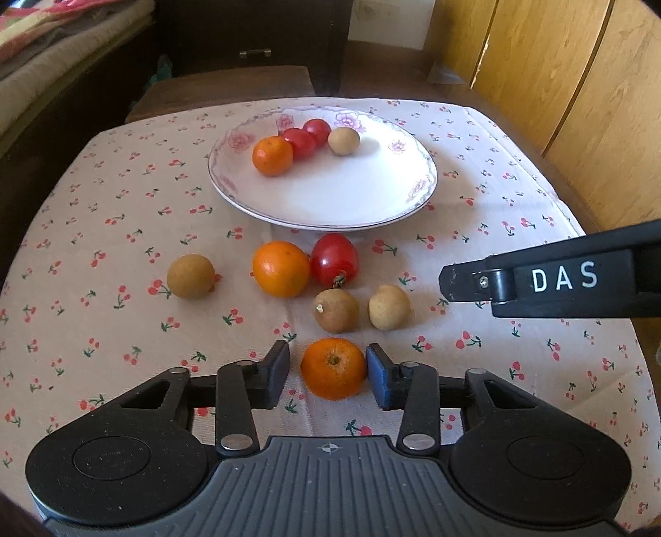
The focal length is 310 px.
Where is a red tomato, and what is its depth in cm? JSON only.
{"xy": [334, 259], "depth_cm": 18.4}
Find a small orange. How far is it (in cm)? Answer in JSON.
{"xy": [334, 369], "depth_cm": 14.8}
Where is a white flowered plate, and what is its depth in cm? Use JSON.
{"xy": [372, 198], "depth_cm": 24.6}
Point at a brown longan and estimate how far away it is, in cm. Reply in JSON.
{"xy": [343, 141], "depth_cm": 26.3}
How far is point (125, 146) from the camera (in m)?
0.288
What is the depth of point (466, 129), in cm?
35.3
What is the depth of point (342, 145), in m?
0.264
